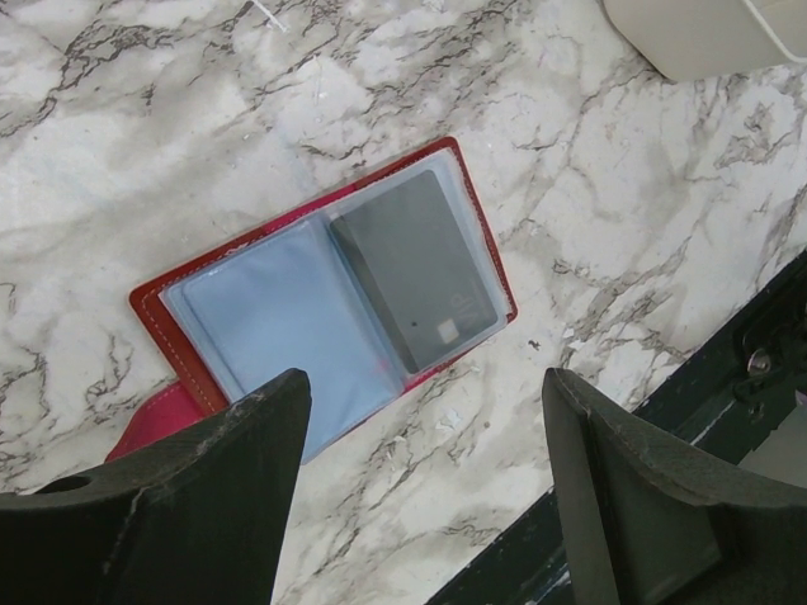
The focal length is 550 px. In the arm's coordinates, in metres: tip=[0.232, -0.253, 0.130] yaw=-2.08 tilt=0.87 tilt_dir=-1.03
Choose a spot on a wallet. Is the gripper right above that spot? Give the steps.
Wallet: at (354, 292)
Going straight down, the gripper lands at: (314, 322)
Offset right in the picture: about 0.019 m
Offset up in the picture: about 0.012 m
Picture right, in the arm's axes = (cos(yaw), sin(yaw)) = (cos(-2.08), sin(-2.08)) = (-0.487, -0.873)
Picture up, in the arm's axes = (-sin(yaw), cos(yaw)) = (0.873, -0.487)
Move = offset right * picture right + offset up * picture up = 0.019 * (-0.487, -0.873) + 0.012 * (0.873, -0.487) = (0.001, -0.022) m
Target = tip + move = (0.232, -0.253) + (0.001, -0.022) = (0.233, -0.275) m
Distance to move = sqrt(0.001^2 + (-0.022)^2) = 0.022 m
Lined up (within 0.02 m)? 0.022 >= 0.02, so no
